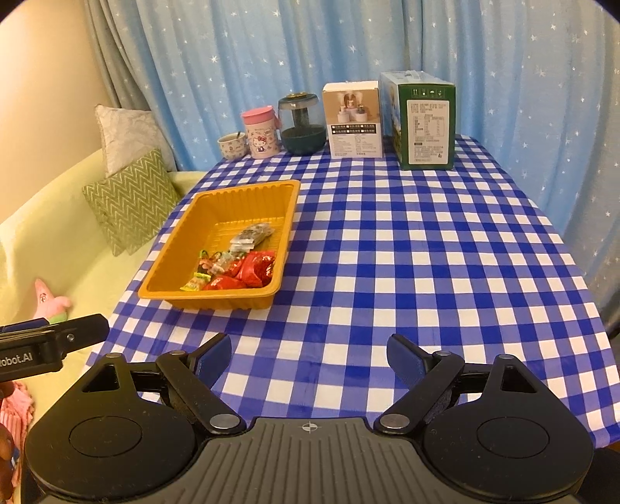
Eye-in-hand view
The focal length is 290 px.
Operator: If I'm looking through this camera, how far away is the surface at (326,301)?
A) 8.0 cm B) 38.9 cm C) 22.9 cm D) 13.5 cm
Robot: B)
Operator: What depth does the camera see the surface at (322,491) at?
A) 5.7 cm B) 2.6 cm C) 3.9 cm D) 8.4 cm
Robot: C)
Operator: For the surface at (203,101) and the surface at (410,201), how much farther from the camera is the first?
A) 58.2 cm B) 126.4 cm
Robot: A)
